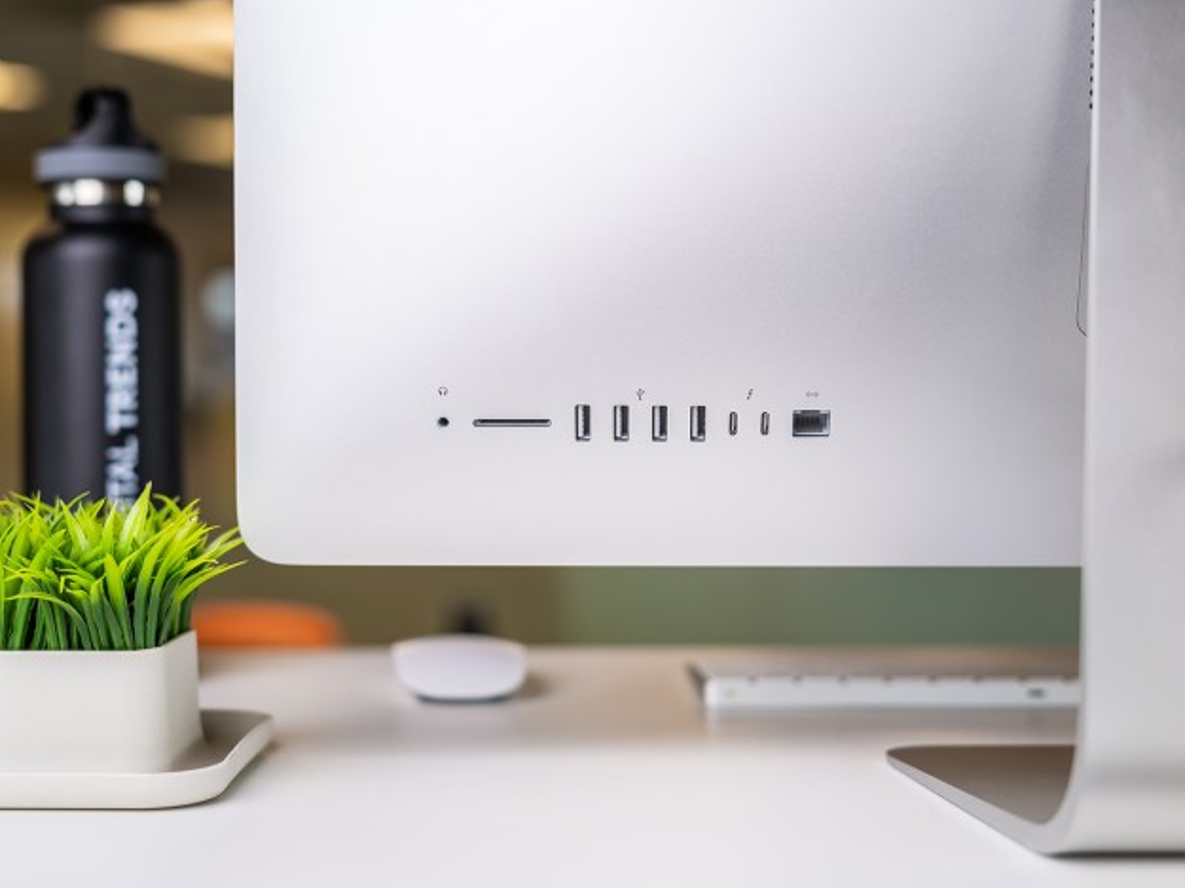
The distance from the camera to the white square planter is 75.6 centimeters.
The distance from the camera to the white ceramic tray is 74.9 centimeters.
The distance from the camera to the bottle cap is 93.2 centimeters.
The distance from the camera to the white wireless mouse is 94.1 centimeters.
The distance from the camera to the black water bottle is 92.9 centimeters.
The distance from the camera to the white keyboard is 94.0 centimeters.
Measured from the camera, the surface at <1115, 704> is 69.6 centimeters away.
